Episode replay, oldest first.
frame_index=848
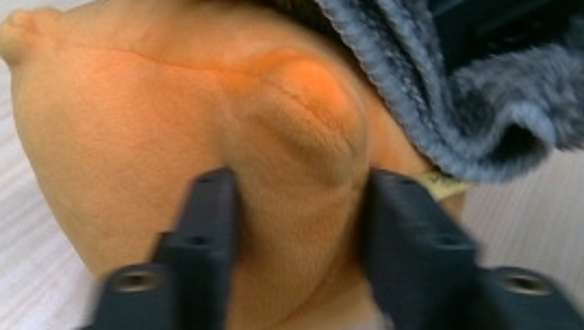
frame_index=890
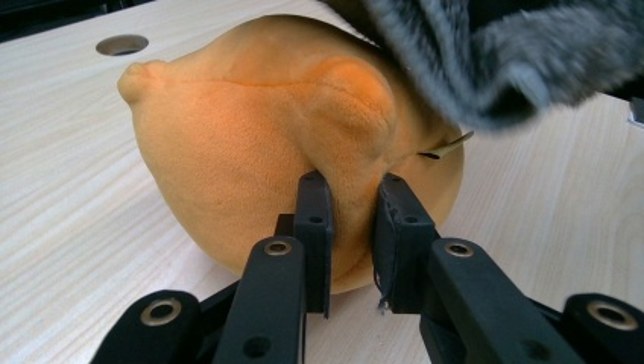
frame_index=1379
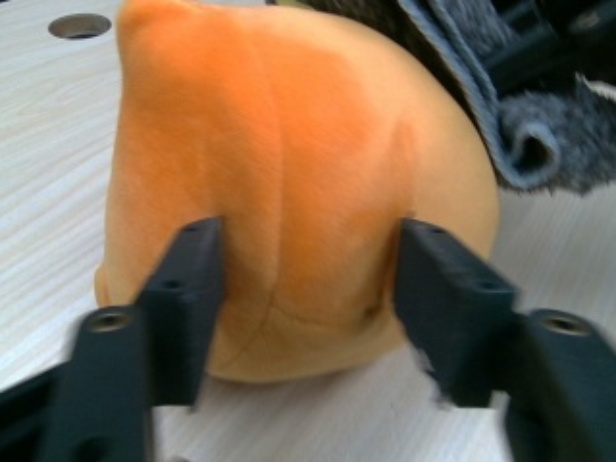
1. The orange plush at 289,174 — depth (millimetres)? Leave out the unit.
113
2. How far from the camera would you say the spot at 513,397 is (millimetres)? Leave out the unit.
74
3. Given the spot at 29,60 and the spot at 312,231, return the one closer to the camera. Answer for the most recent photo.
spot at 312,231
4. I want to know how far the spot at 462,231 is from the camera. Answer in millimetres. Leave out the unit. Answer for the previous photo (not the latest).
203
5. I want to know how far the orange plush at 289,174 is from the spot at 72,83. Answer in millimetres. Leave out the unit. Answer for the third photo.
246
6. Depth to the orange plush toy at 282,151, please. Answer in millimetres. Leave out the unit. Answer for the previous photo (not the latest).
99
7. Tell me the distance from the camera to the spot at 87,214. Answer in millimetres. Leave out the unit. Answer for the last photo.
204
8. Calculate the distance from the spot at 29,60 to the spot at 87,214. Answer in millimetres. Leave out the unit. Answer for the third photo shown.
174
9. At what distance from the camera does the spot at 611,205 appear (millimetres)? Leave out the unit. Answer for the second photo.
224
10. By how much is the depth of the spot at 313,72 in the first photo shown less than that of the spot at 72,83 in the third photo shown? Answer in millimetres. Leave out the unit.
188
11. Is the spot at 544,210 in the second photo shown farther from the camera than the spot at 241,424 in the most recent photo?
Yes
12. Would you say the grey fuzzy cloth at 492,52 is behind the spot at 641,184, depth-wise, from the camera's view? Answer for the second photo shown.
No
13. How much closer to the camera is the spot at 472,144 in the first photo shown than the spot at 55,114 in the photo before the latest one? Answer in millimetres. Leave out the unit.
129
